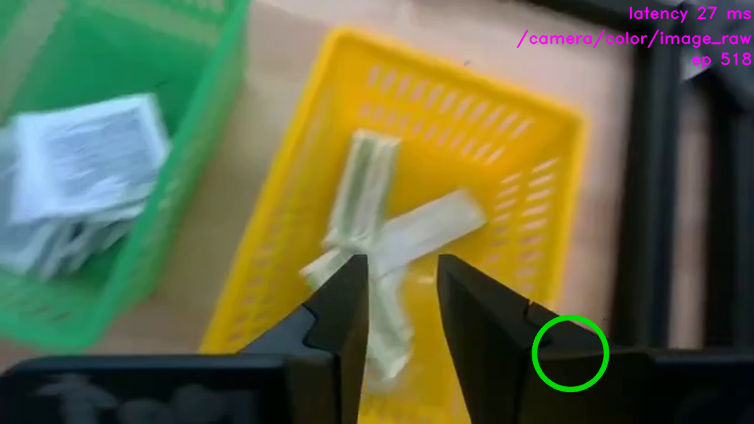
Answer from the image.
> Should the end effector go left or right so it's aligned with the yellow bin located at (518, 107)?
I'd say right.
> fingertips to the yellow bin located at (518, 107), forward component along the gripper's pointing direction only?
Around 7.1cm to go.
